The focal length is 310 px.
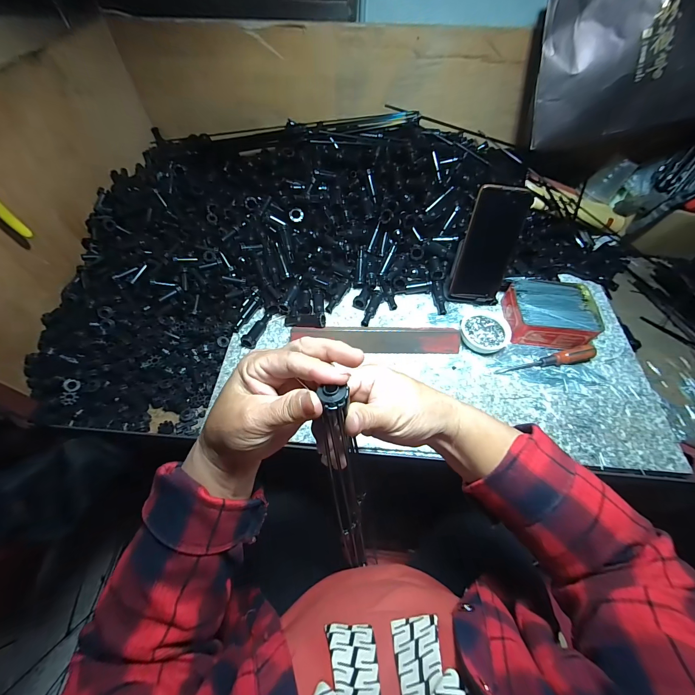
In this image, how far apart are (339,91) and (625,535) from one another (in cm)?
74.5

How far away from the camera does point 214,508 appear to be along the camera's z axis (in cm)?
23.8

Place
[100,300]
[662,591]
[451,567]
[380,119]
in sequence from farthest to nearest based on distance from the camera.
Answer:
[380,119]
[451,567]
[100,300]
[662,591]

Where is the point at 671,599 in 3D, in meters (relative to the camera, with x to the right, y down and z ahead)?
(0.228, 0.177, 0.216)

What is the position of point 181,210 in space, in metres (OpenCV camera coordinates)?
(-0.310, -0.255, 0.574)

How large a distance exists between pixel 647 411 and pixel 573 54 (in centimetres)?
53.3

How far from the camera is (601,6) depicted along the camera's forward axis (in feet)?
1.406

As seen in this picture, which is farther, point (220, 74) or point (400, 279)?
point (220, 74)

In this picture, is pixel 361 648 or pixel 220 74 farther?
pixel 220 74

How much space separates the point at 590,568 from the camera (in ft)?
0.828

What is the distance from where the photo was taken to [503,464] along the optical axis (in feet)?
0.863

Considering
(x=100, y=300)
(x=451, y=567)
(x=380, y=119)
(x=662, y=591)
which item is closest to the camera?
(x=662, y=591)

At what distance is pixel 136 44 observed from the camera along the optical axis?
54.5 centimetres

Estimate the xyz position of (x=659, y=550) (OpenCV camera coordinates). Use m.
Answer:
(0.242, 0.158, 0.238)

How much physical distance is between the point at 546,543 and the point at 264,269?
0.507 metres

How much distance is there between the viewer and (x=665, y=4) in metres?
0.410

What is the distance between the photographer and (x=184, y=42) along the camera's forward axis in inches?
21.27

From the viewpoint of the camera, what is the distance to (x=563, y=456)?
27.4 centimetres

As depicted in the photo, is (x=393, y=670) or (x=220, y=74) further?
(x=220, y=74)

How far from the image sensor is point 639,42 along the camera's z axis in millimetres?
433

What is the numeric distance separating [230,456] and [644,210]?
78.9cm

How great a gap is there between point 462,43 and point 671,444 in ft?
2.273
